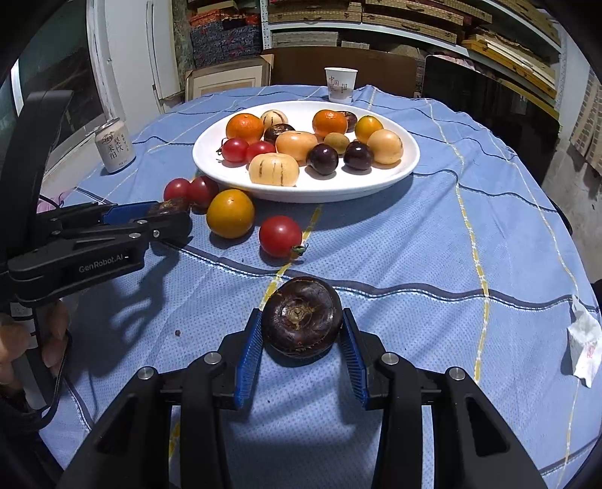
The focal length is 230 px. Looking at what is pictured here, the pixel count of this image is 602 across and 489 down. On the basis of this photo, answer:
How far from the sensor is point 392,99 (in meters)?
0.477

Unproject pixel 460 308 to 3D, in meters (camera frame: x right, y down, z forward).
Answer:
(0.109, 0.036, 0.129)

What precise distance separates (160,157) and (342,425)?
15.56 inches

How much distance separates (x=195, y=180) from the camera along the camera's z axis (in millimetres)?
193

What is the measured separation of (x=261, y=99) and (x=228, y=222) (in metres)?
0.467

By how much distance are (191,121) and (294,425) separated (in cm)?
54.6

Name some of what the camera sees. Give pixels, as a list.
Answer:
- crumpled tissue (585, 339)

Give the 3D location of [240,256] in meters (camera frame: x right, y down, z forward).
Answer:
(-0.046, 0.000, 0.169)

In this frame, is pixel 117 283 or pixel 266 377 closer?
pixel 266 377

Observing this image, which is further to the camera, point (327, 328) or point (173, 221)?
point (173, 221)

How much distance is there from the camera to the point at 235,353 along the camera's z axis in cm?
8.0

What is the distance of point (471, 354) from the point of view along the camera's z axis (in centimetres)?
10.9

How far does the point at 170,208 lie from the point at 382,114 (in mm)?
431

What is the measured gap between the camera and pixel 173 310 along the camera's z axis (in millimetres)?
139

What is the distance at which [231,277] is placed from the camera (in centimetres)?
15.7

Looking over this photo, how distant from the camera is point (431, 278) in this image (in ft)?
0.486

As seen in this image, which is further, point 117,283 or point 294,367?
point 117,283

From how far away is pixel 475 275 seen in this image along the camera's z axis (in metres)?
0.145
